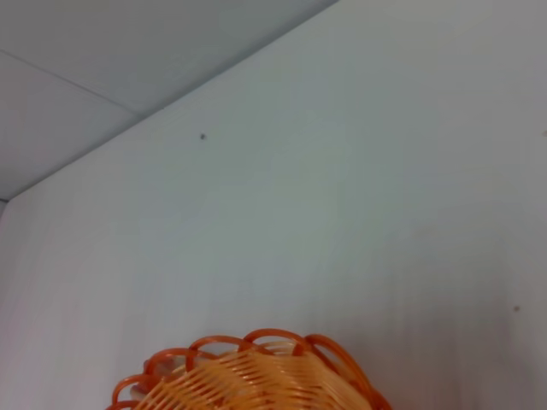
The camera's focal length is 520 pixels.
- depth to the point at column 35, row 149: 0.633m
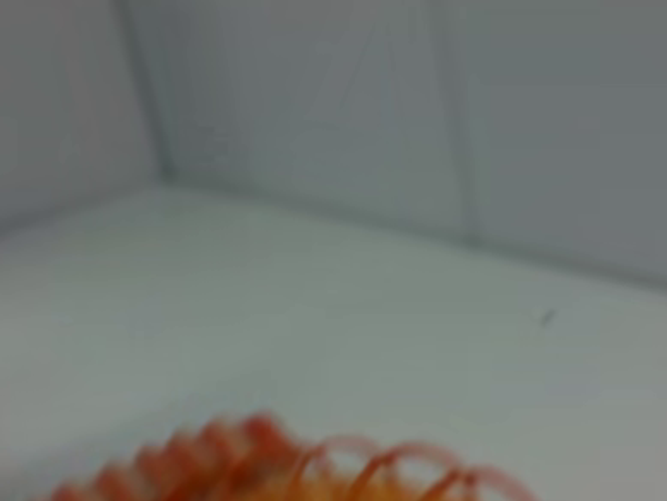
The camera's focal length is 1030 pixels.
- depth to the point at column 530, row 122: 0.606m
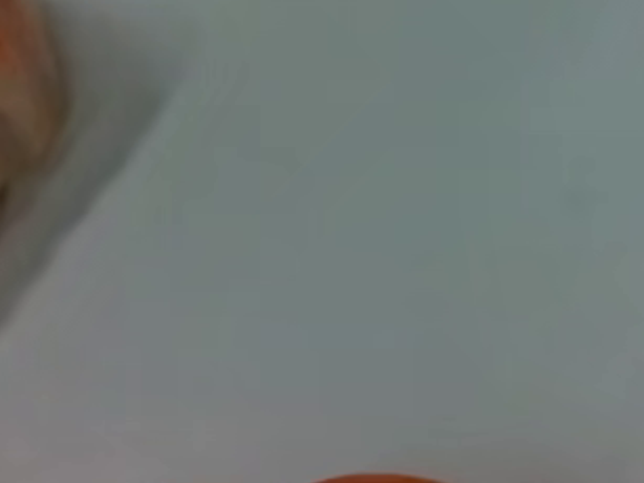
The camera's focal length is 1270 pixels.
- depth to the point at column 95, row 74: 0.309m
